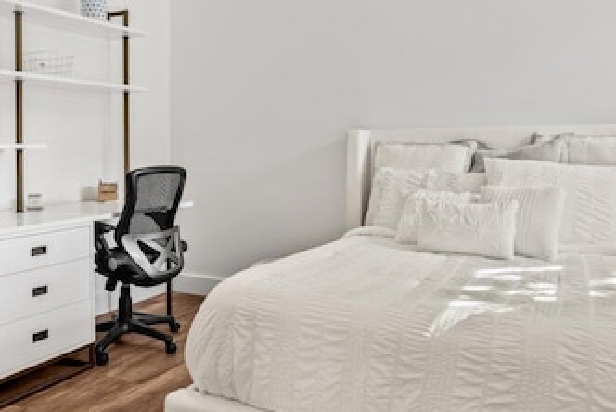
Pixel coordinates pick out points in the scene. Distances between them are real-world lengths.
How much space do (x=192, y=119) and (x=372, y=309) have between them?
10.3 feet

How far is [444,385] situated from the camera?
1556 mm

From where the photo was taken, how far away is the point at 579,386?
56.2 inches

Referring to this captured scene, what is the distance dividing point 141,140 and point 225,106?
67 centimetres

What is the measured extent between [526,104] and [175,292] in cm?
287

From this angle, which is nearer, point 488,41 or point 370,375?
point 370,375

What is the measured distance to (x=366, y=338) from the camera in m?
1.66

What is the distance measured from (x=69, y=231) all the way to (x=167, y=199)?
1.80ft

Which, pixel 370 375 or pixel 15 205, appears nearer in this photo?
pixel 370 375

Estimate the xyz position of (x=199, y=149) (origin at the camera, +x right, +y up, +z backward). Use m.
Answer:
(-0.84, 0.44, -4.50)

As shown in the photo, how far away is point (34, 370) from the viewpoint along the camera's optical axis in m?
3.06

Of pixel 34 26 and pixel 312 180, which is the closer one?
pixel 34 26

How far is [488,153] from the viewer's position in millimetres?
3334

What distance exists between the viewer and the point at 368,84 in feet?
12.7

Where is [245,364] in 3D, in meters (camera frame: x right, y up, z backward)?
(-0.19, -0.48, -1.83)

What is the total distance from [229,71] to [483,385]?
11.0ft

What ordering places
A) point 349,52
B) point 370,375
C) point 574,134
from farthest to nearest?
point 349,52 > point 574,134 > point 370,375

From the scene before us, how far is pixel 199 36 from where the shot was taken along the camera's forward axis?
4.44m

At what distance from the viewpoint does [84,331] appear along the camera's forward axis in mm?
3060

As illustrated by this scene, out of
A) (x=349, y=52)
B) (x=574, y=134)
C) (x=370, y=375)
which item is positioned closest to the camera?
(x=370, y=375)

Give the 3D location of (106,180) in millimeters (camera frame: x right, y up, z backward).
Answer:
(-1407, 179, -4074)

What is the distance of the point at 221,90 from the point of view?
438 cm

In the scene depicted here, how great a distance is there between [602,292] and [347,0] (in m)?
2.66
